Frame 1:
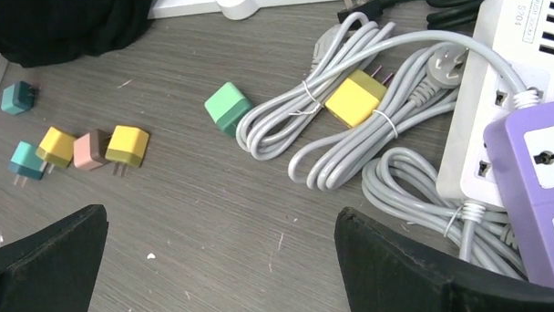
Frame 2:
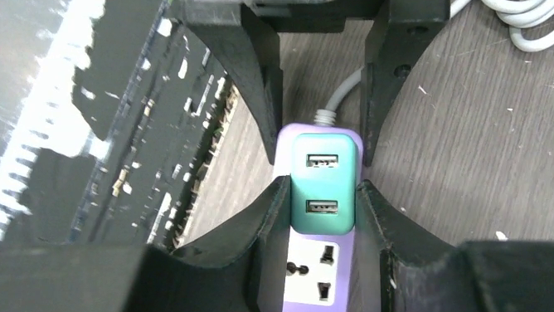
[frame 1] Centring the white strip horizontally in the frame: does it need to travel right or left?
Left
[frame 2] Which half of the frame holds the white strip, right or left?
Left
